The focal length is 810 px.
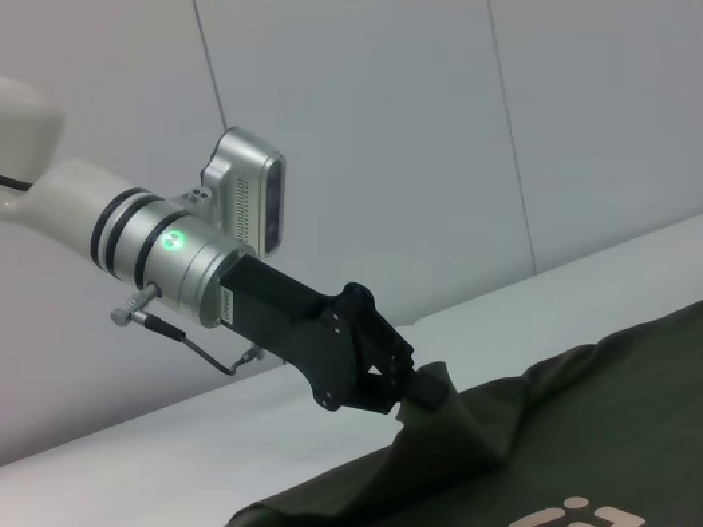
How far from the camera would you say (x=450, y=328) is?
0.939 m

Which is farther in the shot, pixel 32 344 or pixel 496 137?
pixel 496 137

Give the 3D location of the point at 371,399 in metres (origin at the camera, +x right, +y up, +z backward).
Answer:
(0.013, -0.086, -0.508)

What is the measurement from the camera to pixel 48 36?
2.761ft

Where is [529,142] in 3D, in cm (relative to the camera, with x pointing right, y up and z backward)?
(24.7, 16.8, -112.8)

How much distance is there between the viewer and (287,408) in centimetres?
77.9

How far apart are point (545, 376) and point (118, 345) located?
0.472 meters

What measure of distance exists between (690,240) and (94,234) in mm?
864

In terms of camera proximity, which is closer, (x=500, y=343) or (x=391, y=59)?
(x=500, y=343)

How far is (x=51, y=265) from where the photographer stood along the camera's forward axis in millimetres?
854

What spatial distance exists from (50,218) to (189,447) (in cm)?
28.3

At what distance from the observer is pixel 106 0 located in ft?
2.828

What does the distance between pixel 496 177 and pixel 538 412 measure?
562 millimetres

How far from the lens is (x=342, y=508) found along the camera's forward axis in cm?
49.4

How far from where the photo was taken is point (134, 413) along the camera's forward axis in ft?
2.917

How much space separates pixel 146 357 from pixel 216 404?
0.342 ft

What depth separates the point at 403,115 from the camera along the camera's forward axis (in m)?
1.033

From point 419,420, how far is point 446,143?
629 millimetres

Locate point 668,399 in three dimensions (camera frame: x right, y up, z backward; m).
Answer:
(0.226, -0.097, -0.576)

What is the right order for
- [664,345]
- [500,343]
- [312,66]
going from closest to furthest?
[664,345]
[500,343]
[312,66]

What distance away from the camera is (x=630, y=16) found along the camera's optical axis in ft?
3.909

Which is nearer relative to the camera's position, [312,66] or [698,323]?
[698,323]

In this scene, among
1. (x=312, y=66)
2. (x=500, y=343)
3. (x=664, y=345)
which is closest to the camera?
(x=664, y=345)
